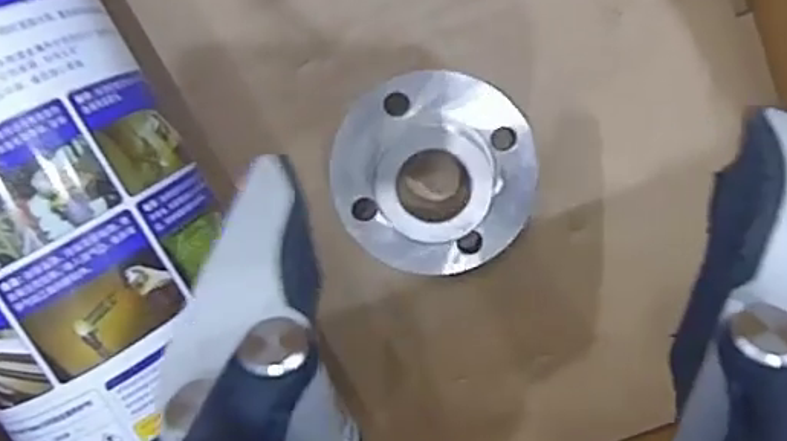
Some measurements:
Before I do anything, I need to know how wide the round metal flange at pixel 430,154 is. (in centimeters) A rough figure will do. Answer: That'd be about 6 cm.
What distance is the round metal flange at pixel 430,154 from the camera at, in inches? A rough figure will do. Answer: Roughly 8 in from the viewpoint.
